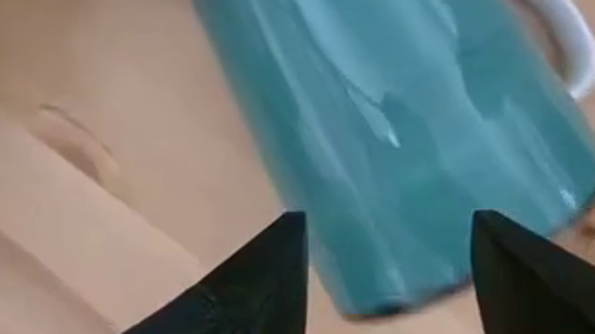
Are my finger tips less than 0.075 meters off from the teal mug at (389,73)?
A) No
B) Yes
B) Yes
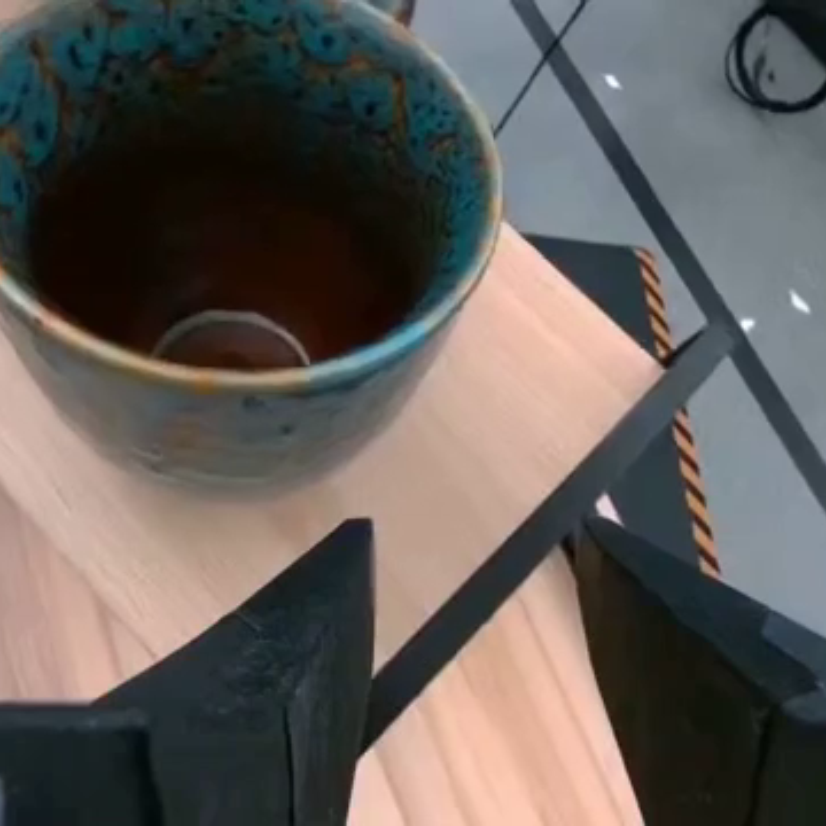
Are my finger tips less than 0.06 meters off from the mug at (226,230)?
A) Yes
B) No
B) No
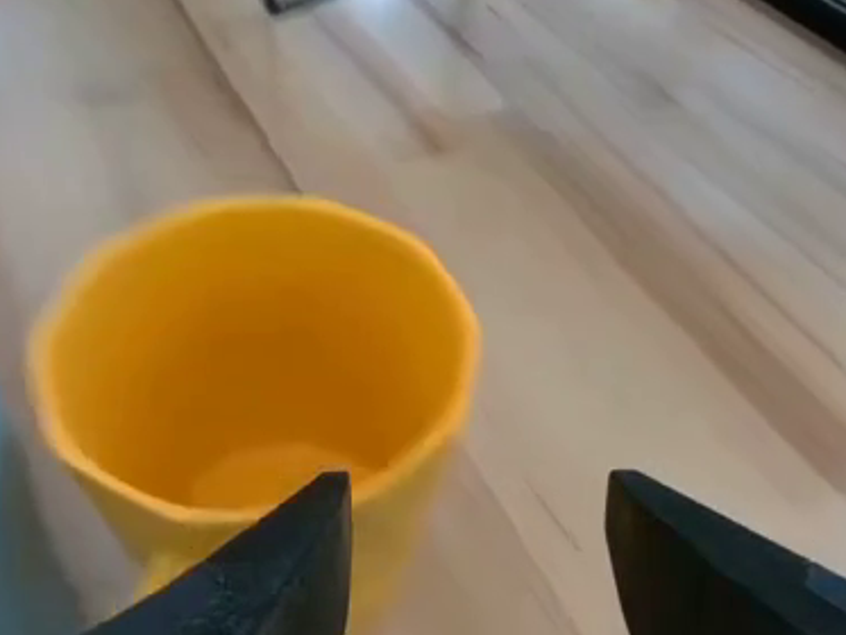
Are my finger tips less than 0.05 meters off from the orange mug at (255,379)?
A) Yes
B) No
B) No
